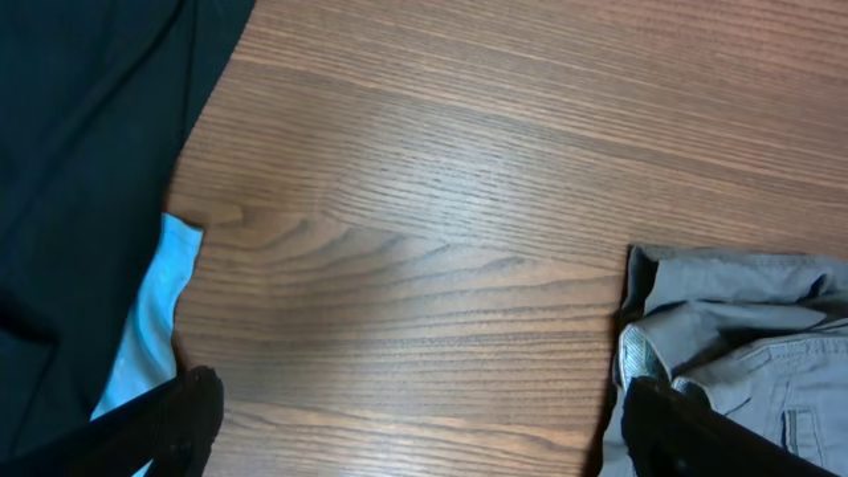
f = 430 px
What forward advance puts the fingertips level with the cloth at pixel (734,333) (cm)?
17.6 cm
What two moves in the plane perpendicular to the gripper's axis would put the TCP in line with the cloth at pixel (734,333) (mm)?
223 mm right and 123 mm down
